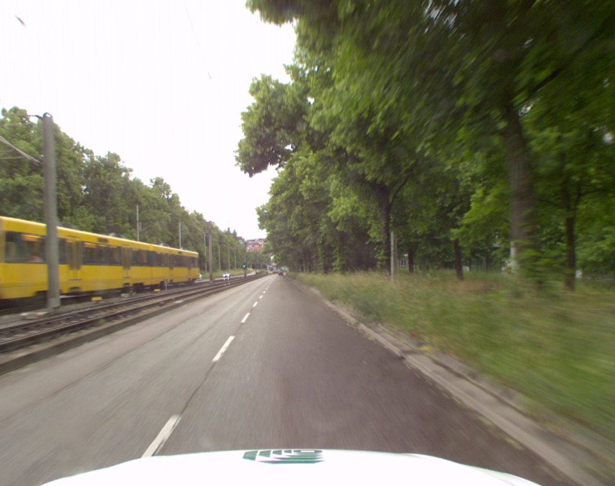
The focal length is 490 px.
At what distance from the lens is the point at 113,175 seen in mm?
62096

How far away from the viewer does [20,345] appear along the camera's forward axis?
9.01 meters

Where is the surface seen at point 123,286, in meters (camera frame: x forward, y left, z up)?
(28.86, 11.32, -2.62)

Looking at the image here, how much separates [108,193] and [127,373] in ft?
189

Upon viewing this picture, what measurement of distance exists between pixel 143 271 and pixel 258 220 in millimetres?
18137

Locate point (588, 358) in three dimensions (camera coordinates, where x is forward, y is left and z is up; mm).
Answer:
(3304, -1839, -761)

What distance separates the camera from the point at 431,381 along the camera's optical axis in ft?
21.2

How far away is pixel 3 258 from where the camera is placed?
17.5 metres

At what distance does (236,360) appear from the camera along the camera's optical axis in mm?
7860

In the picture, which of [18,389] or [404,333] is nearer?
[18,389]

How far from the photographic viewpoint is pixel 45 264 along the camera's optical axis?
1968 cm

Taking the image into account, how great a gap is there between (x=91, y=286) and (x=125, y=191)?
1841 inches

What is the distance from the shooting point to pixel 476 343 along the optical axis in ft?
21.0

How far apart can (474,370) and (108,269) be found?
964 inches

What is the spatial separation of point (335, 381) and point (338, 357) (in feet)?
5.66

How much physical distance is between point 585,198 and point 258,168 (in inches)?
481

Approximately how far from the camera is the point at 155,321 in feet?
45.2

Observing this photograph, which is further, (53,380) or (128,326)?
(128,326)

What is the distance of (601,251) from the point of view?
2771 cm

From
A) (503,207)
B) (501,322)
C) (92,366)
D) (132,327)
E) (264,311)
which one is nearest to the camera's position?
(501,322)

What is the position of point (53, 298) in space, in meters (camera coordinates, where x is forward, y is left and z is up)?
(17.34, 9.46, -2.04)

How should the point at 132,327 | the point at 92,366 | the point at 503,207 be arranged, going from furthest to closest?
the point at 503,207 > the point at 132,327 > the point at 92,366

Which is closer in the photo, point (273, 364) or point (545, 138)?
point (273, 364)
